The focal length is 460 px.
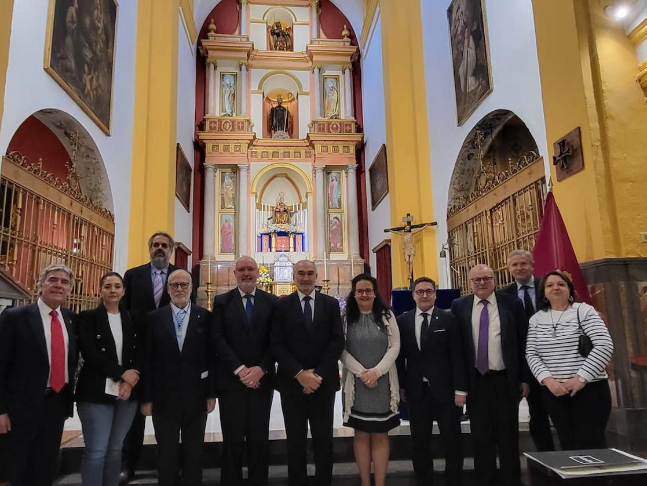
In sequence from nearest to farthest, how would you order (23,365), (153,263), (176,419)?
(23,365), (176,419), (153,263)

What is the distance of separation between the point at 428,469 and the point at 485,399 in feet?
1.67

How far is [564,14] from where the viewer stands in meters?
4.15

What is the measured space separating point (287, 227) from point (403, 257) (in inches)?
159

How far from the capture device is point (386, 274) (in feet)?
33.5

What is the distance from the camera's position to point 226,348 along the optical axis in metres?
2.55

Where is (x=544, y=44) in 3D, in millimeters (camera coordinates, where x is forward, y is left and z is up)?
(4493, -2147, 1919)

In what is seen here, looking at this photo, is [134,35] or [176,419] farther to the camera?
[134,35]

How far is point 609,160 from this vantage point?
381cm

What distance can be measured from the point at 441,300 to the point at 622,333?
145cm

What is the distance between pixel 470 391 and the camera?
2684 millimetres

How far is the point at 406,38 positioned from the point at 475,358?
305 inches

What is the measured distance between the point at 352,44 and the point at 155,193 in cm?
765

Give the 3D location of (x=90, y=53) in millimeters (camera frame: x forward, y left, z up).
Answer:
(6154, 3160, 2567)

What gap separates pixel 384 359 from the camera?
2.61m

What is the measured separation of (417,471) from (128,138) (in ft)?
22.6

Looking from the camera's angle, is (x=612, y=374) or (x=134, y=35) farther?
(x=134, y=35)

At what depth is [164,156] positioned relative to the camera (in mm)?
7908

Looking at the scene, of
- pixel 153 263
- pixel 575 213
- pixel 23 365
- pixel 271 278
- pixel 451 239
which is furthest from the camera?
pixel 271 278

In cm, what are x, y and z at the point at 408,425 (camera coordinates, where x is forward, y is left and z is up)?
(361, -67, -143)

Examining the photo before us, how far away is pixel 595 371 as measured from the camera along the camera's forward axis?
2301 mm

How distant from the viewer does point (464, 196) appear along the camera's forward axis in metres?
7.93

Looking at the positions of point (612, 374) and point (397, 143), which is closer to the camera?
point (612, 374)
